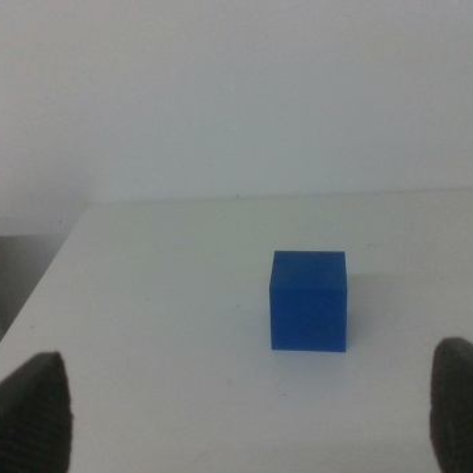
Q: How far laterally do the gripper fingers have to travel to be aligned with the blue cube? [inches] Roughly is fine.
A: right by 2
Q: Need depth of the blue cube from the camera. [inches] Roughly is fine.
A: 15
